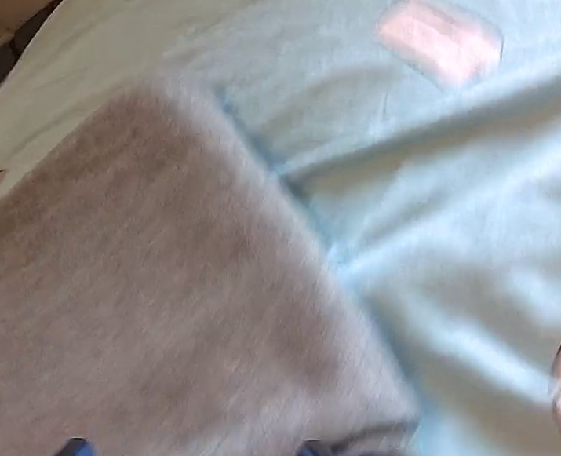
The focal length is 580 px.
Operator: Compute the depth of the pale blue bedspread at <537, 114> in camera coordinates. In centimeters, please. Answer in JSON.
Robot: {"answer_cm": 19.1}
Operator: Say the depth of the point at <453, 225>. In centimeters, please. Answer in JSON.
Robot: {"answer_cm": 18.9}
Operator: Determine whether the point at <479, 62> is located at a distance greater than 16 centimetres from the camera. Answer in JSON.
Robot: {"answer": true}
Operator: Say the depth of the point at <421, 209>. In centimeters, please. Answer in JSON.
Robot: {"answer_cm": 20.1}
